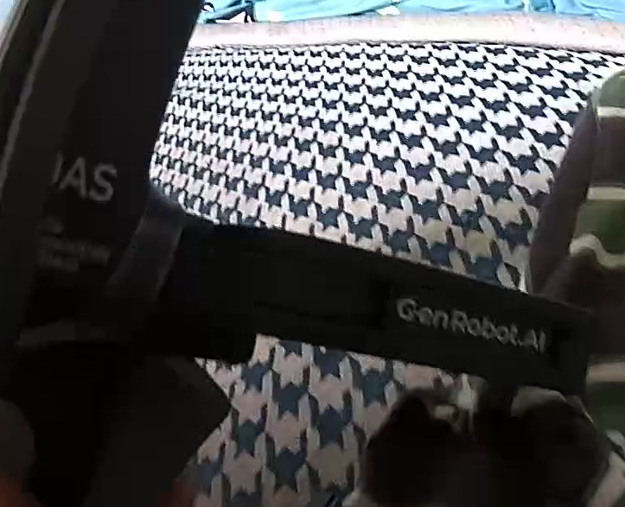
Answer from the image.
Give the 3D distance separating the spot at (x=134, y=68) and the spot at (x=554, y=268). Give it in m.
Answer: About 0.144 m
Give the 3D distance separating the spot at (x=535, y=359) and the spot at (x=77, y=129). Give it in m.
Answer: About 0.100 m
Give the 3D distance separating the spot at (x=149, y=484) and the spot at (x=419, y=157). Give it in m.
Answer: About 0.230 m
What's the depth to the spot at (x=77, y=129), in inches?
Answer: About 4.1 in
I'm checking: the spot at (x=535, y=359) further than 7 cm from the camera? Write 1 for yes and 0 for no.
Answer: 1
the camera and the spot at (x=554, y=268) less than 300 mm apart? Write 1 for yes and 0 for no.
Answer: 1
